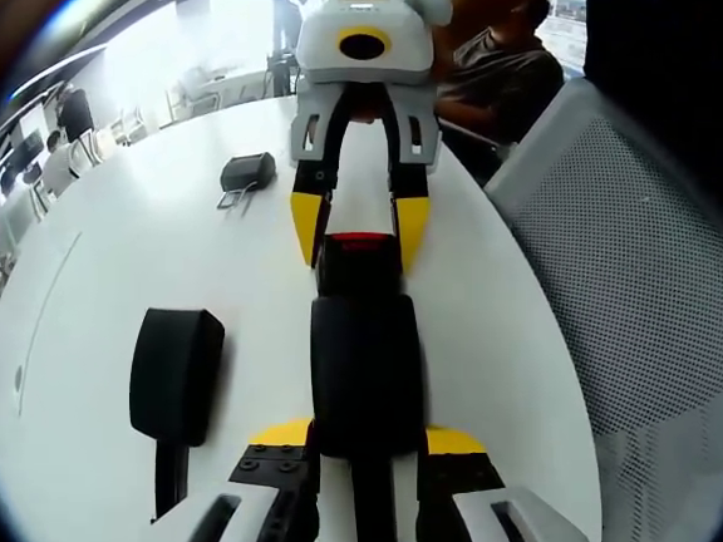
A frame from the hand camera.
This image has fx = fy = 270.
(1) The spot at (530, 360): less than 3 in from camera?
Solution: No
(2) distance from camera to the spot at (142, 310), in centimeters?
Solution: 15.0 cm
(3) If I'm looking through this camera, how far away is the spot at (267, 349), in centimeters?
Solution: 13.8 cm
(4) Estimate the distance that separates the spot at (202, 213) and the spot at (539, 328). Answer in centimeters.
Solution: 29.9 cm
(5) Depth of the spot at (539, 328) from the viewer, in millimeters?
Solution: 153 mm
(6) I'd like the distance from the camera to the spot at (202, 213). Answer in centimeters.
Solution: 21.9 cm
